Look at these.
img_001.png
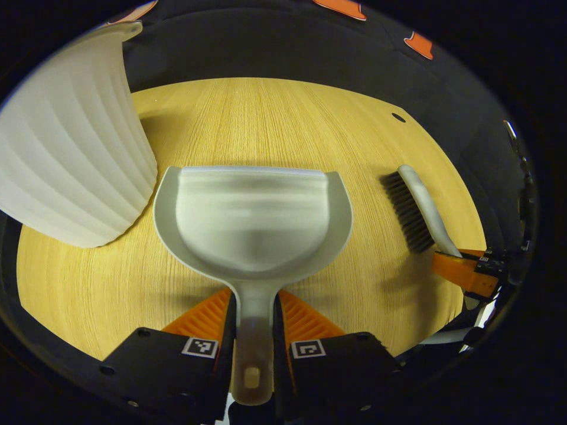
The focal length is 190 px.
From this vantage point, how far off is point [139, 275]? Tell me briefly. 12.5 cm or so.
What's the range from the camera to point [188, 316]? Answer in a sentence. The depth is 8.4 cm.
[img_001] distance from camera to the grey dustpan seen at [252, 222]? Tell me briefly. Depth: 16.2 cm.
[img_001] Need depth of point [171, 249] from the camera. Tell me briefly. Roughly 11.8 cm.
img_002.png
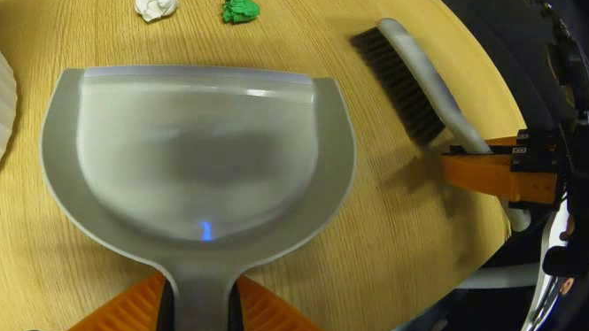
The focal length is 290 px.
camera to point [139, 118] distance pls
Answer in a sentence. The depth is 14.8 cm.
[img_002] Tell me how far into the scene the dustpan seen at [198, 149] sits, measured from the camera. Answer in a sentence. The camera is 15.8 cm from the dustpan seen at [198, 149].
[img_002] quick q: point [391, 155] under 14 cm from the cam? no
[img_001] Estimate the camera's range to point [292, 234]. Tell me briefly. Depth: 16.5 cm.
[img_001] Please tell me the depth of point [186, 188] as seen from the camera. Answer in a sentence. It's 15.9 cm away.
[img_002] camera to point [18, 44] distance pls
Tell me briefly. Maybe 12.5 cm.
